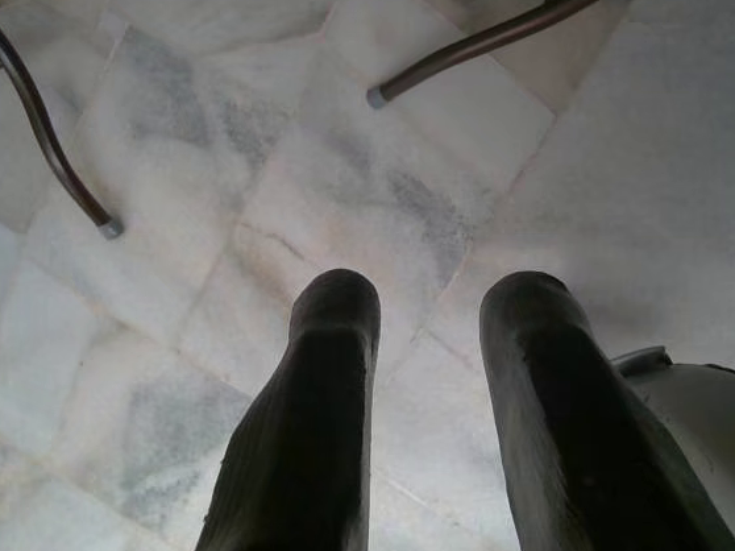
Tell me by how much the surface at (9, 443) is farther from the camera than the surface at (395, 438). Tell me briefly.
Looks like 126 mm.
the depth at the surface at (424, 338)? Tell me briefly.
Around 662 mm.
Work out how far the surface at (9, 443) is from the surface at (62, 394). Tell me briefly.
That's roughly 118 mm.
In this picture, how far from the camera is the surface at (62, 394)? Tell me briefly.
It's roughly 780 mm from the lens.
What distance separates the surface at (406, 117) from the camera? Tell me briefly.
The camera is 653 mm from the surface at (406, 117).
Less than 1000 mm from the camera: is that where the surface at (9, 439) is? Answer yes or no.
Yes
Range to the surface at (643, 255)? Tell me briefly.
It's 605 mm away.
How far is the surface at (9, 439) to the surface at (643, 255)? Tell me briefly.
roughly 899 mm
